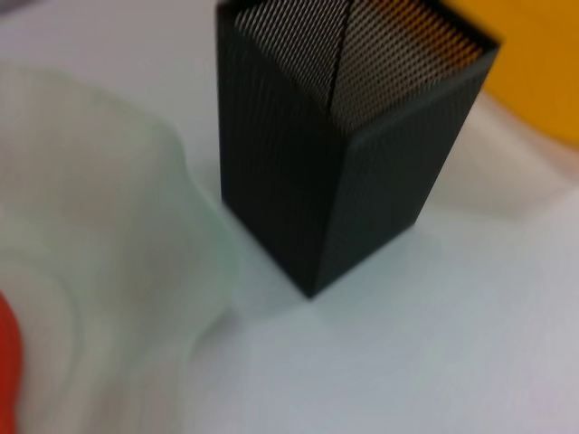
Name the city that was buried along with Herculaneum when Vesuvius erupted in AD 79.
Pompeii
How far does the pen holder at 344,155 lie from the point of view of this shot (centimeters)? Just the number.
17.6
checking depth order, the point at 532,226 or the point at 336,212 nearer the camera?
point at 336,212
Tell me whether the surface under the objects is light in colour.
Yes, the surface is a pale whitish colour.
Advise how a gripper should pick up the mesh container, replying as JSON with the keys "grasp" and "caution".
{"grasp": "pinch one upper wall at the rim, with one finger inside and one outside", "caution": "use gentle force so the thin mesh does not bend"}
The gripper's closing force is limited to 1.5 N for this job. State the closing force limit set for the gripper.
The closing force limit is 1.5 N.
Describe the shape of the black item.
A box with an open top
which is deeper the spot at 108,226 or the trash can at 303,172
spot at 108,226
